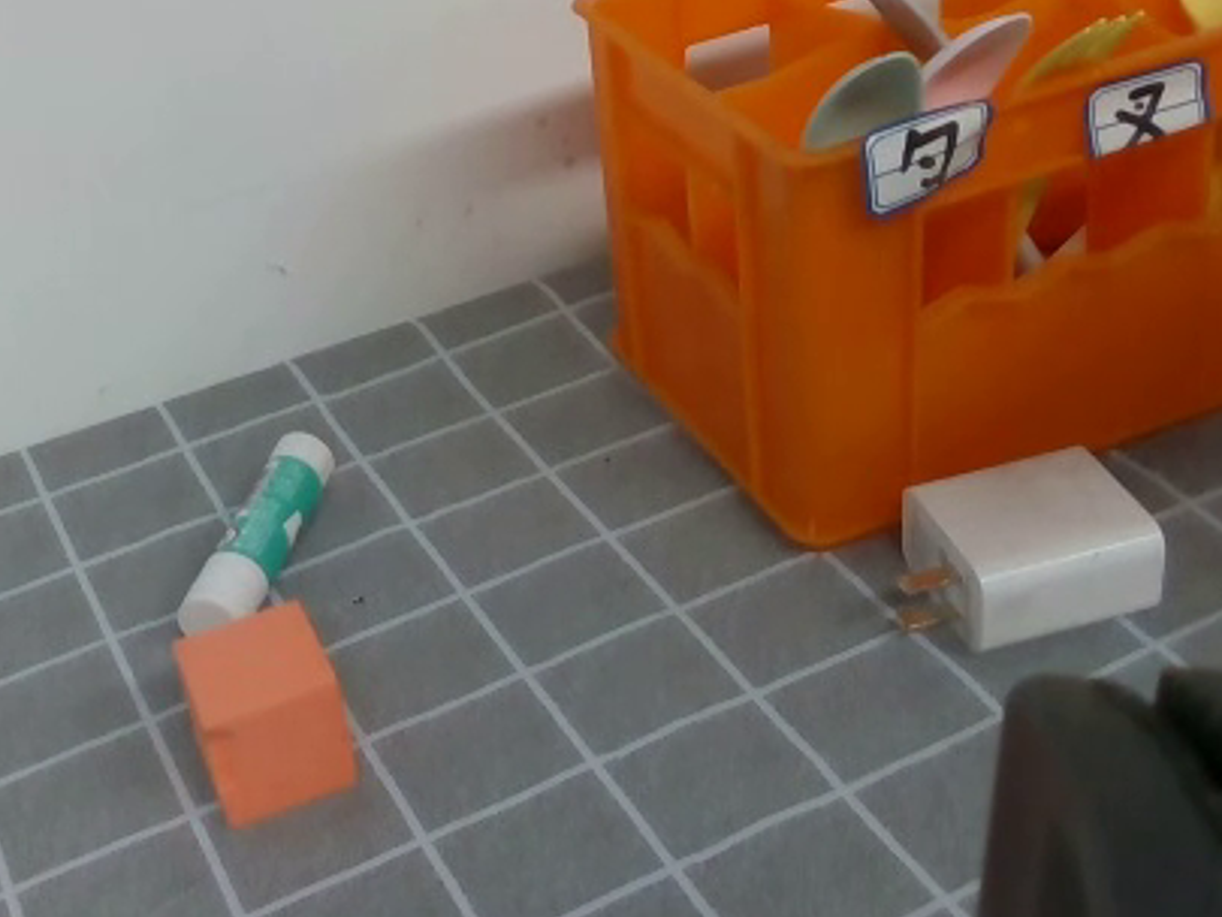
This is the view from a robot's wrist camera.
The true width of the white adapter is 6.6 cm.
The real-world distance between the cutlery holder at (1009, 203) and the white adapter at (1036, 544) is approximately 9.5 cm.
